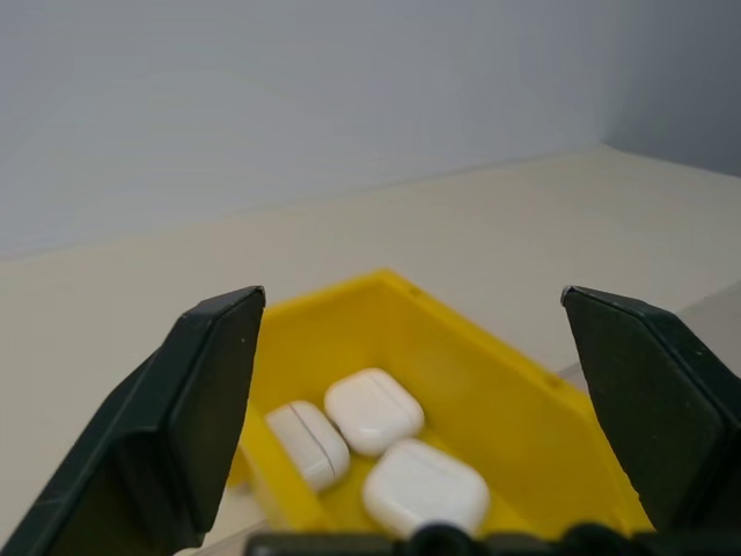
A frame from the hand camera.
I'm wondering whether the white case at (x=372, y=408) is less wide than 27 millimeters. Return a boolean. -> false
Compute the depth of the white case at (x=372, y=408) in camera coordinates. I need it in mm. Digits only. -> 236
